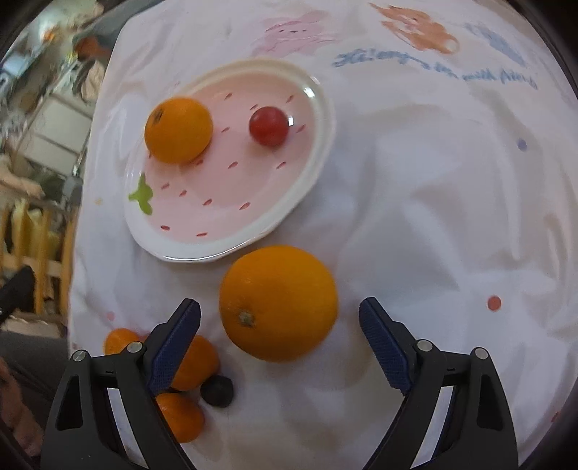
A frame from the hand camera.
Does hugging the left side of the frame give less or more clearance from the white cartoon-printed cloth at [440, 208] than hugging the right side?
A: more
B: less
A
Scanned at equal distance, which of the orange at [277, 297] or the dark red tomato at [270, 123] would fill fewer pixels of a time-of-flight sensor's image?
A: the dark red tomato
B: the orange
A
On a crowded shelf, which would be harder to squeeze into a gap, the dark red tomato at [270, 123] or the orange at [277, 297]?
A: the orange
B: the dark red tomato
A
